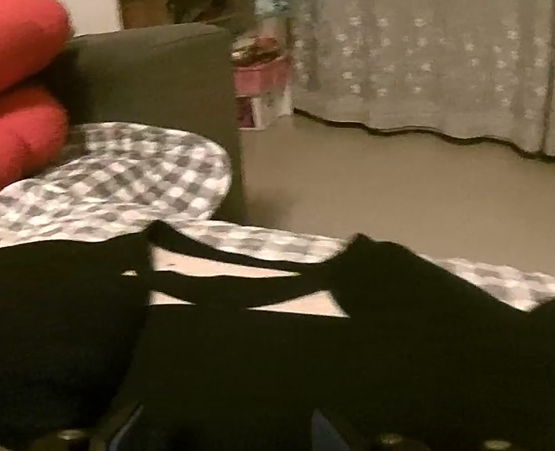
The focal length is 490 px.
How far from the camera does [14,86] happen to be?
20.86 inches

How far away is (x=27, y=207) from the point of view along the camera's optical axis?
0.44 m

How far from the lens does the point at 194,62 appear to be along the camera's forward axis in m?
0.61

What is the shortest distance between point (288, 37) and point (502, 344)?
179.9cm

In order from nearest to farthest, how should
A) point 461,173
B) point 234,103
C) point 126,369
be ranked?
point 126,369, point 234,103, point 461,173

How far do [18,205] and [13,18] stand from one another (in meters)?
0.22

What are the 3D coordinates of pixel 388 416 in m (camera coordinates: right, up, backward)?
(0.048, -0.078, -0.190)

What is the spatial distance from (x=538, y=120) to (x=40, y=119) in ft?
5.01

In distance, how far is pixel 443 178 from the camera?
1431 mm

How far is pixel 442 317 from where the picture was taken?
0.800 feet

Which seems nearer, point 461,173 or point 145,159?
point 145,159

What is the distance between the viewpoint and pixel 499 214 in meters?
1.24

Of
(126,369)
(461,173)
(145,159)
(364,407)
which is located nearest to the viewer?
(364,407)

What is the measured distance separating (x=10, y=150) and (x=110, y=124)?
0.536ft

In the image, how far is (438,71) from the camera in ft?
5.19

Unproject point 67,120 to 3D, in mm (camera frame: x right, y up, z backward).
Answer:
(-257, 138, -565)

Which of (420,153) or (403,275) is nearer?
(403,275)

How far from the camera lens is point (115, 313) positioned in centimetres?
25.6

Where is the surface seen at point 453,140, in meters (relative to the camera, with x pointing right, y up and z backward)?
(0.644, 0.323, -1.701)

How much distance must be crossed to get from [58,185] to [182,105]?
0.20 m

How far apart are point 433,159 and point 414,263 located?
54.62 inches

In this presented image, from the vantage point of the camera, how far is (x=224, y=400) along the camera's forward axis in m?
0.21

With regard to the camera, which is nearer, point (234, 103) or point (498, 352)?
point (498, 352)
